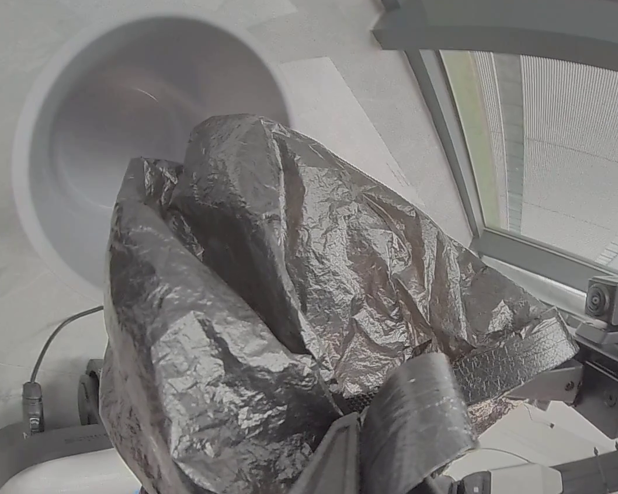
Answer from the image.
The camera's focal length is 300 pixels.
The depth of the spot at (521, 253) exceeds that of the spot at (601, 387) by 51 inches.
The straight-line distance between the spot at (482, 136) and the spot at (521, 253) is 35 inches.
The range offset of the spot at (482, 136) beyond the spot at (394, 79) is 8 inches.
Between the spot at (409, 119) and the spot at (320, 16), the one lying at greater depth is the spot at (409, 119).
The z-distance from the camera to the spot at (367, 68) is 24 inches.
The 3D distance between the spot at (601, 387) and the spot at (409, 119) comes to 32 inches.
